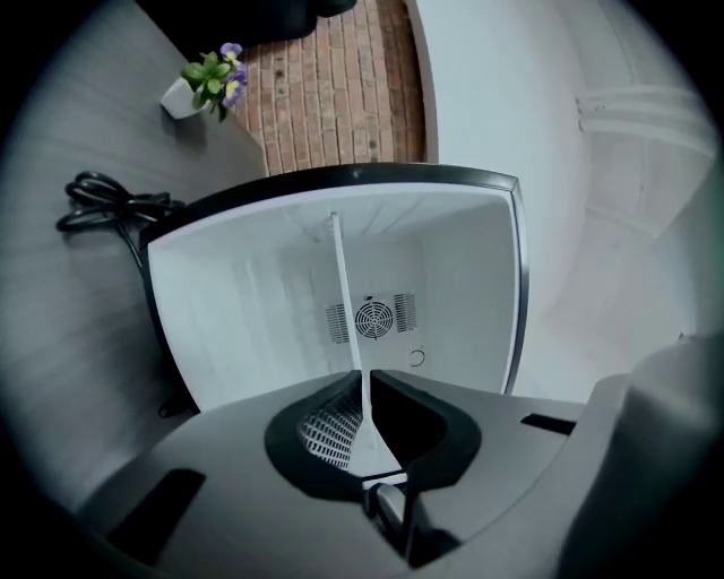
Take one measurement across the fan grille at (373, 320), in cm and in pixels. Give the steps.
Real size ~ 8.0 cm
Opposite edges: (360, 307), (386, 333)
Size in pixels = sqrt((386 - 360)**2 + (333 - 307)**2) = 37 px
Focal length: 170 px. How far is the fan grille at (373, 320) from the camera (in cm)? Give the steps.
Depth = focal length * real size / size in pixels = 170 * 8.0 / 37 = 36.8 cm
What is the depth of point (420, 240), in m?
0.342
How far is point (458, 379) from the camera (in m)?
0.274
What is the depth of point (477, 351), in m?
0.224
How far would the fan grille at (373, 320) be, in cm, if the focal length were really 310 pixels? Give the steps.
Depth = focal length * real size / size in pixels = 310 * 8.0 / 37 = 67.0 cm
